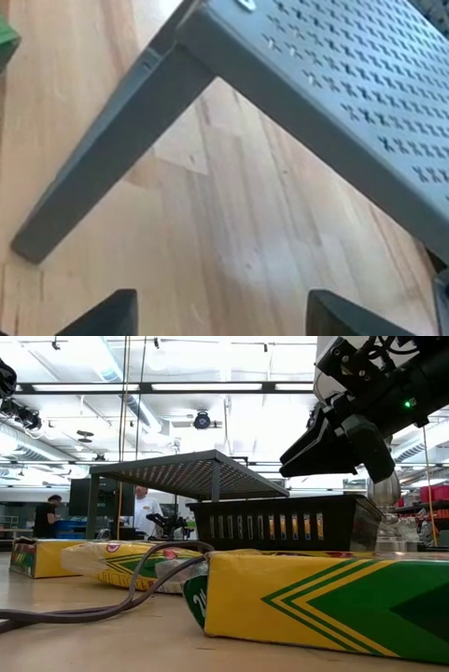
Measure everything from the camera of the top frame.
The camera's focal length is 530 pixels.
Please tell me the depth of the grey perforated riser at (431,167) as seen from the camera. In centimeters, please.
18.8 centimeters
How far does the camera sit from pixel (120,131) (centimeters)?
17.2 centimeters
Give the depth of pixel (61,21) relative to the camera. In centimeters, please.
34.2 centimeters
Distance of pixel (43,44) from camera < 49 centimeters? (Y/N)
Y
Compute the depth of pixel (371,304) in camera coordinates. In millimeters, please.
378 millimeters
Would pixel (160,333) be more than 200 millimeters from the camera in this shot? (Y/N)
Y
